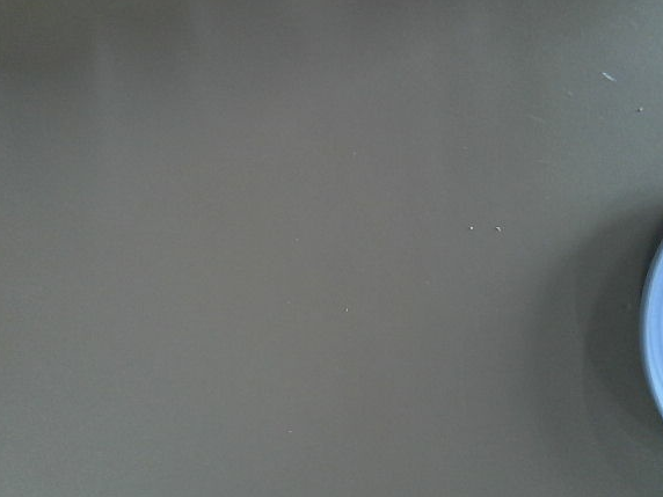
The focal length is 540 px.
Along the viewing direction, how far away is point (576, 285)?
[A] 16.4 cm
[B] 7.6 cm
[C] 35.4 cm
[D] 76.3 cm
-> [C] 35.4 cm
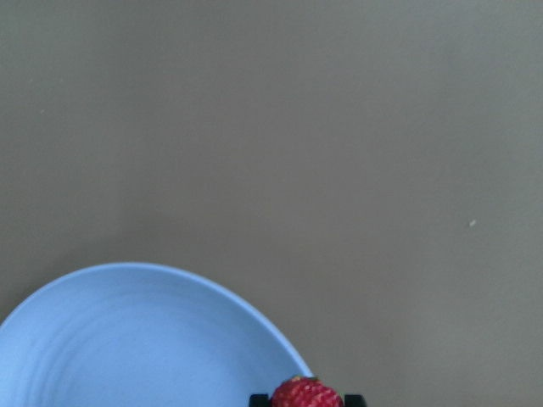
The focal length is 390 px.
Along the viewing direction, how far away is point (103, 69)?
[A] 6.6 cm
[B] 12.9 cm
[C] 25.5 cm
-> [C] 25.5 cm
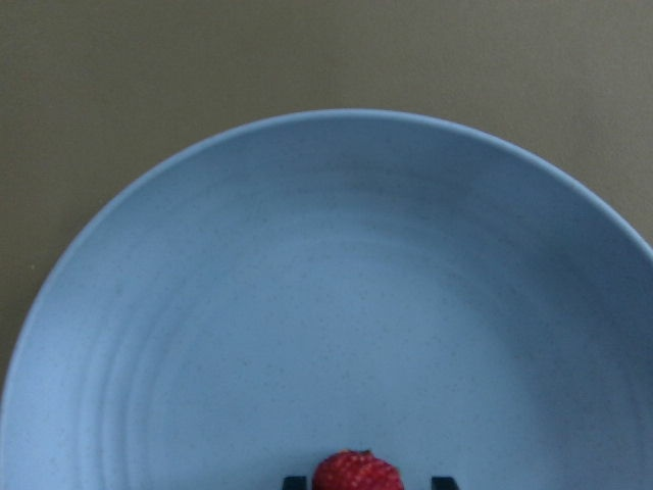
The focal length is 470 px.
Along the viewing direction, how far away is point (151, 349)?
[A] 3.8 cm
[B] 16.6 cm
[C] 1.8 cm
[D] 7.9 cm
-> [B] 16.6 cm
